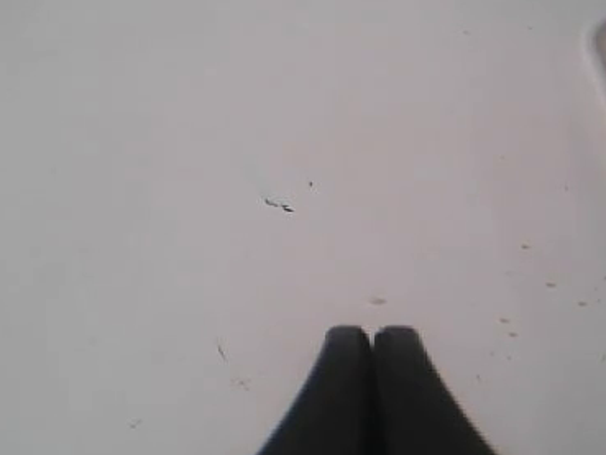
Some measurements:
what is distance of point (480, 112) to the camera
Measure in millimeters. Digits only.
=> 340
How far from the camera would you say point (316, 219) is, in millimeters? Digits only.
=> 312
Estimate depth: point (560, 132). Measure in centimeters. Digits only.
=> 32.3
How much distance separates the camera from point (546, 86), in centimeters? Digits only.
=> 34.5
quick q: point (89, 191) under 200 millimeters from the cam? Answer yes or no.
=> no
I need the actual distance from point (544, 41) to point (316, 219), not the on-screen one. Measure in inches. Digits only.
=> 5.7
